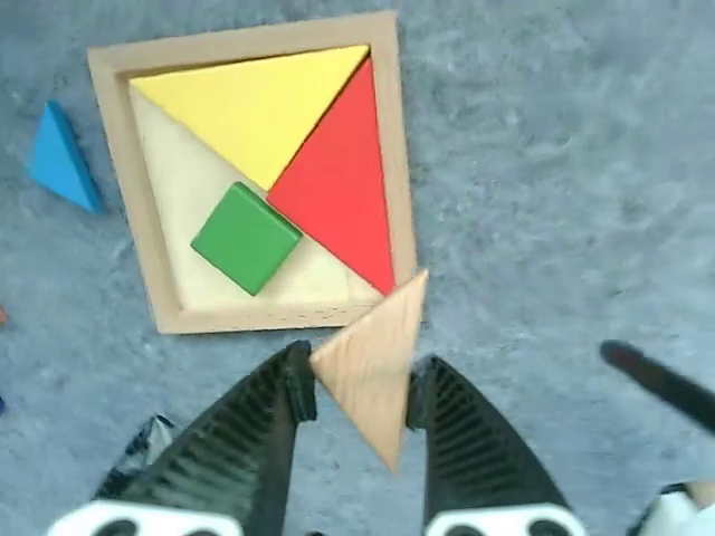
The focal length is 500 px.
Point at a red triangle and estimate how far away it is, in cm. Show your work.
Position in the image: (341, 184)
Endpoints: (274, 186), (384, 174)
Apparent size = √((384 - 274)² + (186 - 174)²) = 111 px
True size ≈ 4.5 cm
Distance from the camera = focal length · true size / apparent size = 500 · 4.5 / 111 = 20.3 cm
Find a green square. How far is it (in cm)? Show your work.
Position in the image: (247, 237)
Endpoints: (213, 212), (281, 266)
Apparent size = √((281 - 213)² + (266 - 212)²) = 87 px
True size ≈ 3.6 cm
Distance from the camera = focal length · true size / apparent size = 500 · 3.6 / 87 = 20.7 cm
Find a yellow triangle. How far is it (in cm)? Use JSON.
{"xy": [251, 106], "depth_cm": 19.7}
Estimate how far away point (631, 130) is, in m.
0.188
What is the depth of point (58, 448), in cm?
27.3
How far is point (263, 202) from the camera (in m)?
0.210
